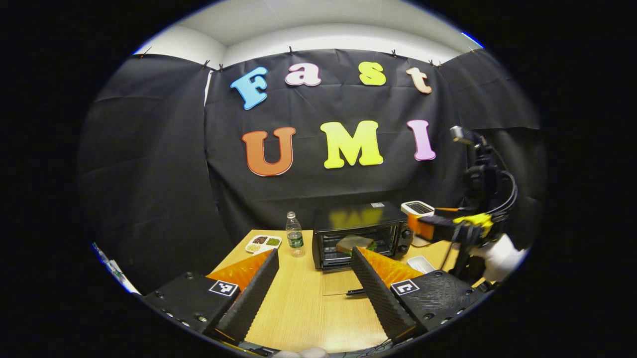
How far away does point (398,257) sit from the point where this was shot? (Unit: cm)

43.1 cm

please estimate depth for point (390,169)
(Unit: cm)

79.9 cm

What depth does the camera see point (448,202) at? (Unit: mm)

798 mm

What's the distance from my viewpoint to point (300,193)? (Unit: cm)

81.3 cm

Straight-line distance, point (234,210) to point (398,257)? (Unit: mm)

858 mm

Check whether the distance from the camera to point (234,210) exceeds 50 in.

no

